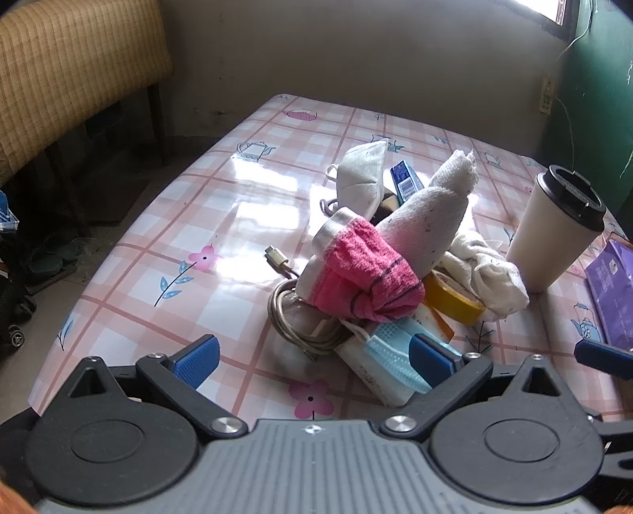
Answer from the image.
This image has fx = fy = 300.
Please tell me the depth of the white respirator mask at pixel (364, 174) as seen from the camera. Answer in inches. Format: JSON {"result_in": 9.7}
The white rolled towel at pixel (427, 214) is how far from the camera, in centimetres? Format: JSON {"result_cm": 18.7}
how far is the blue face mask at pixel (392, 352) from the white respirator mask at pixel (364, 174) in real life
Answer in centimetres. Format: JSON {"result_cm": 15.7}
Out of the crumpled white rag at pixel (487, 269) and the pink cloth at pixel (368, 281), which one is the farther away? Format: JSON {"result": "crumpled white rag"}
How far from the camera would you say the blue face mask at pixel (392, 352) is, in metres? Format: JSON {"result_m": 0.157}
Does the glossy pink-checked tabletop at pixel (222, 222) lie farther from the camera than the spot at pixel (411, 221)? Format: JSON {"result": true}
